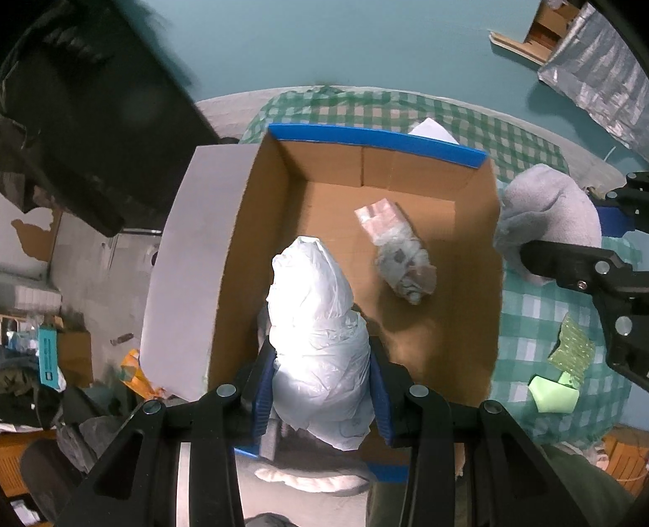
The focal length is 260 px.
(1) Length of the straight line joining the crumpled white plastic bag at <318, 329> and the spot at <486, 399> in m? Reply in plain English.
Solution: My estimate is 0.163 m.
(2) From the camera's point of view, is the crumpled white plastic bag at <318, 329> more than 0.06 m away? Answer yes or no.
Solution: yes
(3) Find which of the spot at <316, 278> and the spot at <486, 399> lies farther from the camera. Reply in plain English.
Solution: the spot at <486, 399>
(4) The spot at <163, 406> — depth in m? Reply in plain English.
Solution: I'd estimate 0.063 m.
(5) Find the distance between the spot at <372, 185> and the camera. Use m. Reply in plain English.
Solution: Somewhere near 0.314 m.
